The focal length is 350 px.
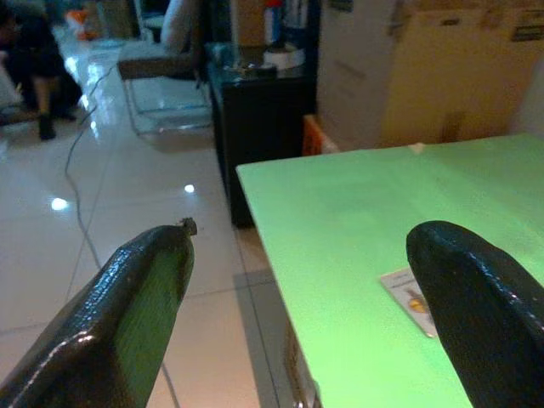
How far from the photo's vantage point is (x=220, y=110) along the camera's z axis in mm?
992

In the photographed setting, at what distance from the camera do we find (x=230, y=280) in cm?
103.5

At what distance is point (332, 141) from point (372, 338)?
2.105 feet

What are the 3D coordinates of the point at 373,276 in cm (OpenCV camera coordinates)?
(10.8, 7.8, 37.3)

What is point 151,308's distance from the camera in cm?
7.3

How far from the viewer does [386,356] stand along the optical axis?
0.968 ft

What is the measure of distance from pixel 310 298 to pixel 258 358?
596 mm

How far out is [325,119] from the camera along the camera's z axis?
2.981 ft

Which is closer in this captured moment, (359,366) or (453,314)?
(453,314)

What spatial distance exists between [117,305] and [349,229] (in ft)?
1.31

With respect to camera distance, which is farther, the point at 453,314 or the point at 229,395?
the point at 229,395

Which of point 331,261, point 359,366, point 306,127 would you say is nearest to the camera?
point 359,366

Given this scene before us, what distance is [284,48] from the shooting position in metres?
1.12

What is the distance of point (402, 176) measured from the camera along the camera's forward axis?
1.840 ft

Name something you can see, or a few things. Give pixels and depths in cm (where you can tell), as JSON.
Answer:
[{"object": "glossy floor", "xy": [111, 213]}, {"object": "small card", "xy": [410, 299], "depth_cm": 34.2}]

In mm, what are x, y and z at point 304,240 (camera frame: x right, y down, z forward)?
(39, 44, 425)

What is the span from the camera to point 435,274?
8.7cm

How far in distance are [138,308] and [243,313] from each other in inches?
36.69
